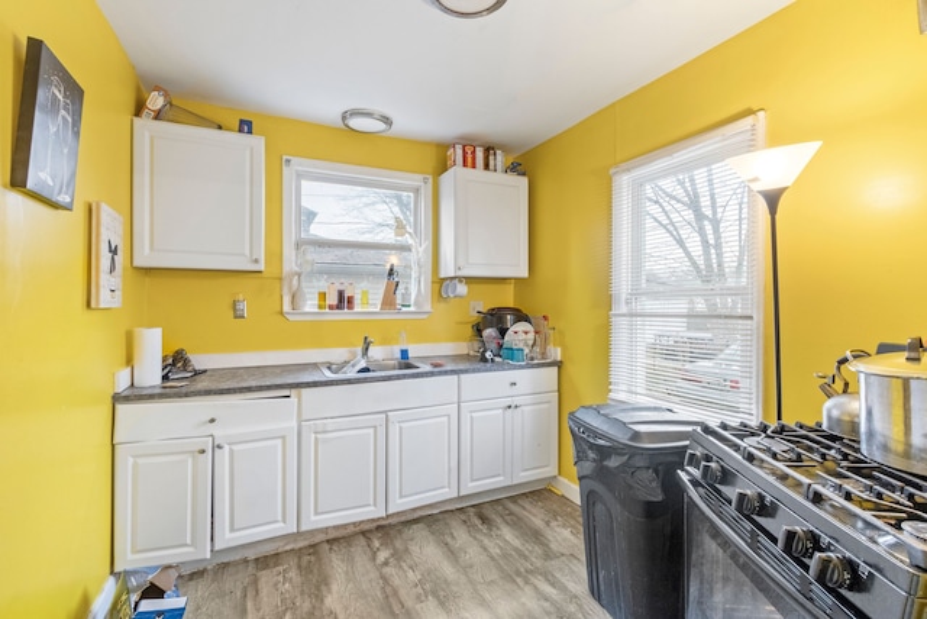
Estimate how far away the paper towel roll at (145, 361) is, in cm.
205.9
